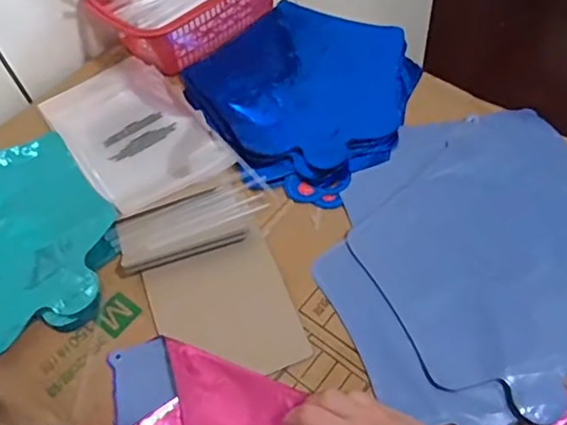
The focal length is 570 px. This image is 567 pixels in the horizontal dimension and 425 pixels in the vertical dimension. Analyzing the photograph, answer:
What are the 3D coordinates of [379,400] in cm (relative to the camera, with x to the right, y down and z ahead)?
(7.5, 14.7, 43.8)

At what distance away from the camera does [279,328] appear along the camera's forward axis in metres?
0.478

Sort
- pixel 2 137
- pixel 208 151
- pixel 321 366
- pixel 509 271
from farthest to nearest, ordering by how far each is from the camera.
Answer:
pixel 2 137 → pixel 208 151 → pixel 509 271 → pixel 321 366

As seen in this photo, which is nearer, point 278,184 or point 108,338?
point 108,338

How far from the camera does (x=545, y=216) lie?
0.525 m

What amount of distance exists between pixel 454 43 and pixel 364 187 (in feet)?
5.851

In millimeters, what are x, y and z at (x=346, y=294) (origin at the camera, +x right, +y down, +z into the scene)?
(55, 71, 489)

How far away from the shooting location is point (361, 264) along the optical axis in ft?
1.650

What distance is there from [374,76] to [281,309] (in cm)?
28.5

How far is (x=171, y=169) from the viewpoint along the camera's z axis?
0.567m

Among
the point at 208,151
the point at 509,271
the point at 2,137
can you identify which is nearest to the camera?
the point at 509,271

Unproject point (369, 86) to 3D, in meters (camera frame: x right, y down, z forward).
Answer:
(0.094, -0.135, 0.612)

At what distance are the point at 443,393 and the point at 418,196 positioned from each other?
0.622 feet

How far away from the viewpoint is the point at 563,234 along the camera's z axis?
1.689 feet

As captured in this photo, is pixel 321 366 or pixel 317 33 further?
pixel 317 33

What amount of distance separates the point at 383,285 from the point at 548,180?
0.198 m

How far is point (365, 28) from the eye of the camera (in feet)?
2.177

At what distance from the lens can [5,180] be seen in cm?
59.2

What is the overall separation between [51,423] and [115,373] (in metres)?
0.059

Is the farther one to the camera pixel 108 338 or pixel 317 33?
pixel 317 33

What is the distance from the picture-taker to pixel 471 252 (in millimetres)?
515

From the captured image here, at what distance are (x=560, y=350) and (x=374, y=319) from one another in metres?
0.155

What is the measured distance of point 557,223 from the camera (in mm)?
521
